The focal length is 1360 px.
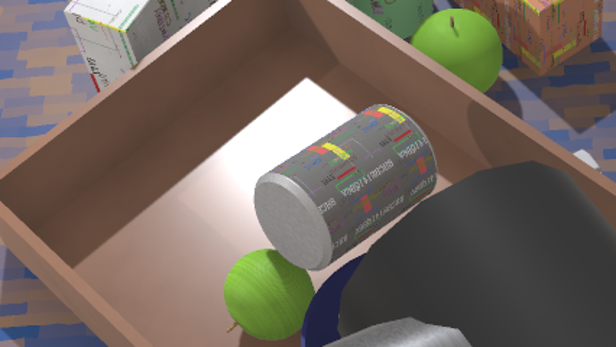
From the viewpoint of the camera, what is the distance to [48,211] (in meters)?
1.039

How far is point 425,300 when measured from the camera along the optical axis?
35.7 cm

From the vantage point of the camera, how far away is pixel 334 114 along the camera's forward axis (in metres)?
1.067

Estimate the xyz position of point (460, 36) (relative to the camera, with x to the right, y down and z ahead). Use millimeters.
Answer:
(113, -101, 1013)

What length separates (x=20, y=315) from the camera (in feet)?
3.283

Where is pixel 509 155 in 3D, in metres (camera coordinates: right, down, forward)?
(0.144, -0.013, 0.976)

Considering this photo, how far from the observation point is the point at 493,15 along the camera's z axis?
1.074 m

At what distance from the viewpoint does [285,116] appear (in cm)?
107.3

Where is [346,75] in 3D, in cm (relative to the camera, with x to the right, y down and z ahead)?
(3.0, -7.8, 108.9)

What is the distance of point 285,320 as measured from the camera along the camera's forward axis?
0.914m

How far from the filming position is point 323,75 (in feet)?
3.583

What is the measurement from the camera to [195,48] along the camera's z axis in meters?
1.057
